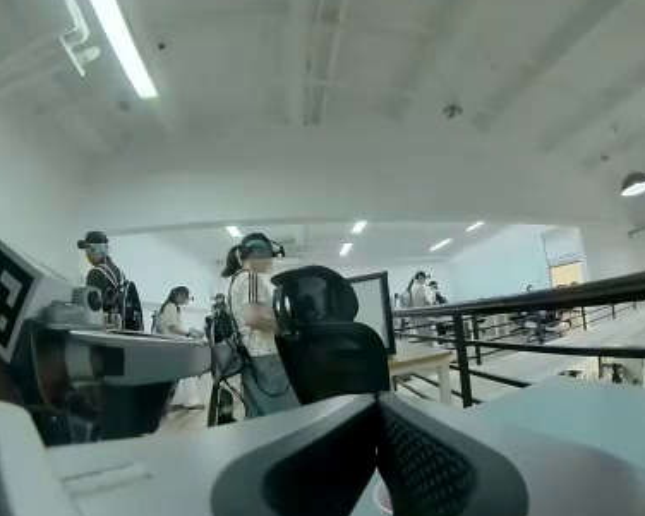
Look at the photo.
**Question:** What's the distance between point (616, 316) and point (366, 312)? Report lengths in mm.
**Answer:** 6188mm

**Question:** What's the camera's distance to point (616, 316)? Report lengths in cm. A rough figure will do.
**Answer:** 322cm

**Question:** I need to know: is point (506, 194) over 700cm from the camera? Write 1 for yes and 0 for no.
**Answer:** 0

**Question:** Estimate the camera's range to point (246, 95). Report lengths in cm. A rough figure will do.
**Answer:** 285cm

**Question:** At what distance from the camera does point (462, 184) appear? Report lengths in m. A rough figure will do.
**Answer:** 3.43m

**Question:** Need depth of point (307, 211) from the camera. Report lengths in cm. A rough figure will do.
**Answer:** 317cm

